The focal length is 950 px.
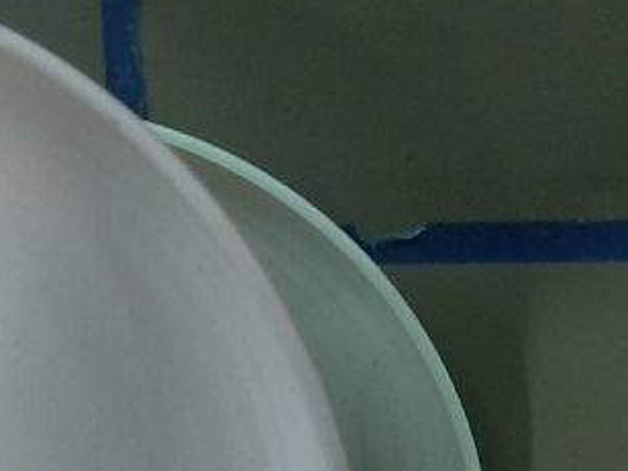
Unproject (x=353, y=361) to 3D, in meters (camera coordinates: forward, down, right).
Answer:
(0.218, 0.029, 0.009)

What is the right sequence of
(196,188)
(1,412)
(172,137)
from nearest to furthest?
(196,188), (1,412), (172,137)

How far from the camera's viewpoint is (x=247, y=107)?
22.1 cm

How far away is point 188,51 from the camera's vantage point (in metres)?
0.219

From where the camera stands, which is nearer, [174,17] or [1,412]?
[1,412]

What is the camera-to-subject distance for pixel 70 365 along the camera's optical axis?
193mm

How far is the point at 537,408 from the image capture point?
0.760ft

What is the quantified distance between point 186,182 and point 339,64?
0.060 meters

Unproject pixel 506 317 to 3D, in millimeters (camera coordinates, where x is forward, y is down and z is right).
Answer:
(227, 19, 46)

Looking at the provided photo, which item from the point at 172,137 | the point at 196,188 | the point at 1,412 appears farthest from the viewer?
the point at 172,137

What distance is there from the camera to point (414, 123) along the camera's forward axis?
220 mm

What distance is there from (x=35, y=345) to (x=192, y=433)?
0.037m

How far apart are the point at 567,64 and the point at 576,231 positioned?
3.8 centimetres

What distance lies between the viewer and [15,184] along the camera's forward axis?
18.6 centimetres

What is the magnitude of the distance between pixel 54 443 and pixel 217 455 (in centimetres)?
3.6

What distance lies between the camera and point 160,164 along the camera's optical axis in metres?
0.174

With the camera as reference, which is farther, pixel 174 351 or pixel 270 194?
pixel 270 194

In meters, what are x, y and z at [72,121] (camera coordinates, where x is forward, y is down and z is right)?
(0.177, -0.021, -0.045)

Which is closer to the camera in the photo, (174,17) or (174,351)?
(174,351)

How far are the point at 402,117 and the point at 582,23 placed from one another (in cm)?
4.4

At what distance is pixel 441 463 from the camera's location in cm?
21.9

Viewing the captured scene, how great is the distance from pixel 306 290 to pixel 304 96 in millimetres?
45

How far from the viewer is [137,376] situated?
191 mm
